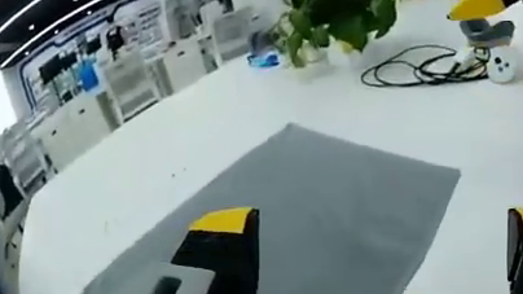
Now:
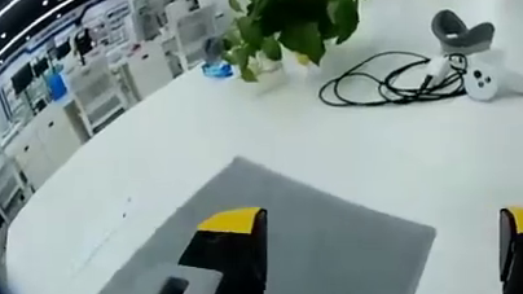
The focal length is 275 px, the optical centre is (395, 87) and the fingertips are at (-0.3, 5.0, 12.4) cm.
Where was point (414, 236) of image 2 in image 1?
[442, 177]
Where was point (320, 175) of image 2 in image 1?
[363, 136]
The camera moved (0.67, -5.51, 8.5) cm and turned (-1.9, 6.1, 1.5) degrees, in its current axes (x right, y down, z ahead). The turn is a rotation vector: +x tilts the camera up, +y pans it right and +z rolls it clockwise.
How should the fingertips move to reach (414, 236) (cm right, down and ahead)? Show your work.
In image 1: (442, 177)
Lens distortion: too large to triangulate
Depth by eye ≈ 26.4 cm
Right of the camera ≈ 2.0 cm
Down from the camera ≈ 16.0 cm
From the fingertips = (right, down, depth) - fingertips = (2.0, 16.0, 26.4) - (-0.3, 5.0, 12.4) = (2.3, 11.0, 14.0) cm
If I closed now, would that point be between the fingertips? no
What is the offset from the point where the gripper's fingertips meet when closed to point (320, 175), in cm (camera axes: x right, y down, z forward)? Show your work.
In image 1: (363, 136)
Lens distortion: too large to triangulate
Depth by eye ≈ 35.9 cm
Right of the camera ≈ -10.5 cm
Down from the camera ≈ 12.2 cm
From the fingertips = (right, down, depth) - fingertips = (-10.5, 12.2, 35.9) - (-0.3, 5.0, 12.4) = (-10.2, 7.2, 23.5) cm
If I closed now, would that point be between the fingertips? no
